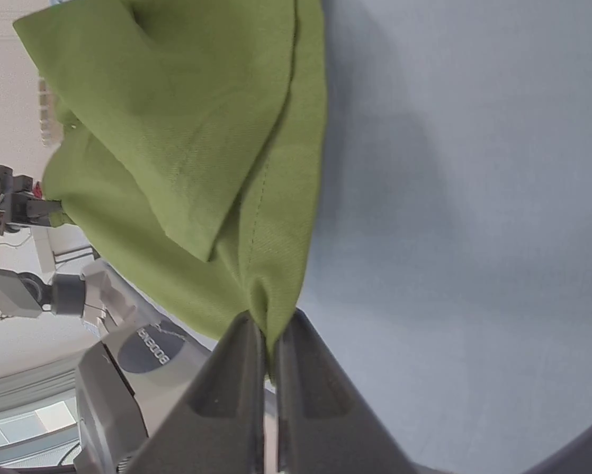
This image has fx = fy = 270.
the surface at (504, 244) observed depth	7 centimeters.
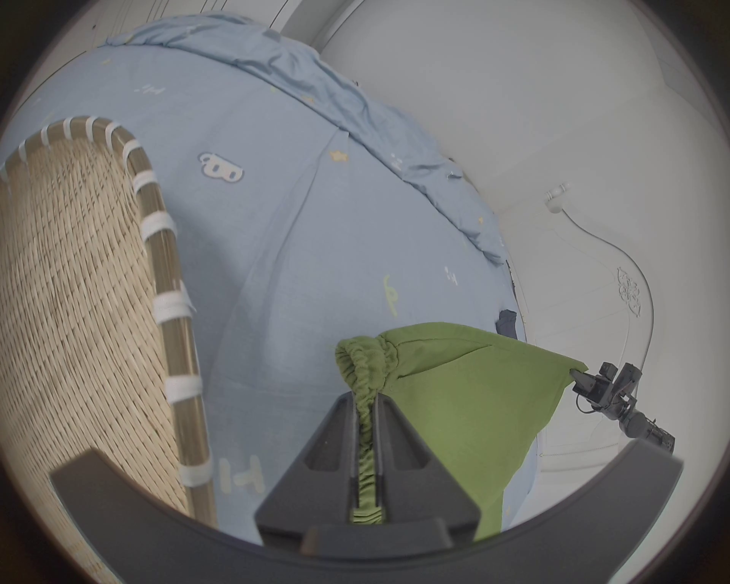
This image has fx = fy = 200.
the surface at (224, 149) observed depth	15 centimeters.
